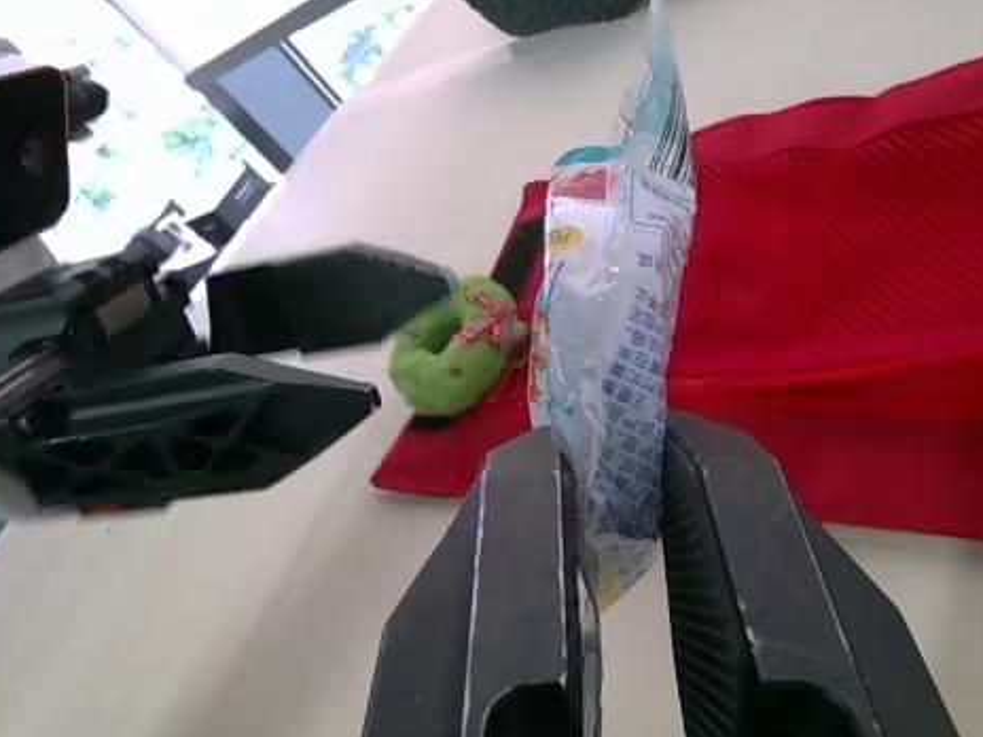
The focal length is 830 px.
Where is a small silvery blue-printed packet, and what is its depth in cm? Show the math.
Position in the image: (623, 195)
Opposite edges: (545, 273), (678, 288)
Apparent size = sqrt((678 - 545)^2 + (288 - 273)^2) = 134 px
Real size ≈ 1.5 cm
Distance from the camera = focal length * real size / apparent size = 830 * 1.5 / 134 = 9.3 cm
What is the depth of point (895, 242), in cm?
25.7
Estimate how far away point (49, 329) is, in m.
0.20
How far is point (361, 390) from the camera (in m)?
0.17
